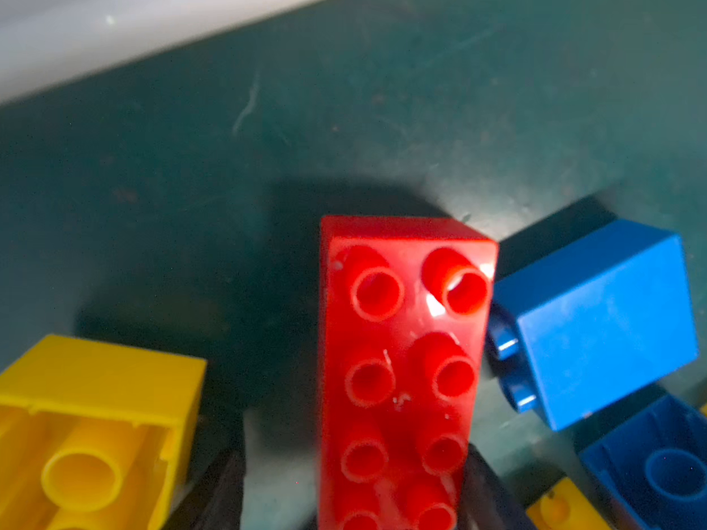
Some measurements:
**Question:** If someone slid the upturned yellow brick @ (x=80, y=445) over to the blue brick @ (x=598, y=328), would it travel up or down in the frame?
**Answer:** up

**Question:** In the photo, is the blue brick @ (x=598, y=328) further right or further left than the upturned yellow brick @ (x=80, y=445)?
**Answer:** right

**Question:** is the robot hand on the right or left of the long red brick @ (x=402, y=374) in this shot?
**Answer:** left

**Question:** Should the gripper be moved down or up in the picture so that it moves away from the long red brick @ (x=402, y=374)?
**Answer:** down

